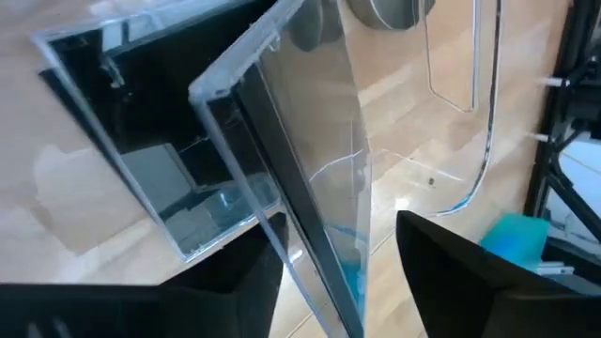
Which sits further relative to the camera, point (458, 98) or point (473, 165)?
point (473, 165)

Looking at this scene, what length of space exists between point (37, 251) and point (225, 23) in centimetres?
15.0

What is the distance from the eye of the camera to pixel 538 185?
628 millimetres

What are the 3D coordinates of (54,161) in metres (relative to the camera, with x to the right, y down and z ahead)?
(-0.116, -0.005, 0.140)

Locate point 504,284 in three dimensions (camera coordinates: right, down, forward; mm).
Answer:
(39, 21, 58)

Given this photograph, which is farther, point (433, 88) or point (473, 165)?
point (473, 165)

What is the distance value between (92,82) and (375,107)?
20.4cm

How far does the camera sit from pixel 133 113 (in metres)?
0.152

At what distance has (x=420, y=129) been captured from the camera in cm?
32.0

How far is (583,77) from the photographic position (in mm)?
504

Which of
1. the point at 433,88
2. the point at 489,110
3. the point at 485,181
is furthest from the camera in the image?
the point at 485,181

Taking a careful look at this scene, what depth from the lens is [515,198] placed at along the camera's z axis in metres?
0.613

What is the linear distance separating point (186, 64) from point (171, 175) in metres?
0.062

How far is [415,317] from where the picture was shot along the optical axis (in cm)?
49.6

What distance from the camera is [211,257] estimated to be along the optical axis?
70 millimetres

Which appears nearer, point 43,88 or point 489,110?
point 43,88

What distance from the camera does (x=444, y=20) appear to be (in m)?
0.284

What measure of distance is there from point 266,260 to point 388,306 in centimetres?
39.8

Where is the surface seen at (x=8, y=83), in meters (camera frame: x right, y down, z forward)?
(-0.120, -0.036, 0.122)

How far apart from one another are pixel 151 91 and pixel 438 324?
0.518 feet

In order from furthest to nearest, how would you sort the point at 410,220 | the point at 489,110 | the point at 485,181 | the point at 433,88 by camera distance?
1. the point at 485,181
2. the point at 489,110
3. the point at 433,88
4. the point at 410,220

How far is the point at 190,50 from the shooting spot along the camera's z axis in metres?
0.159

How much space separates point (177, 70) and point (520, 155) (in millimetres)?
602
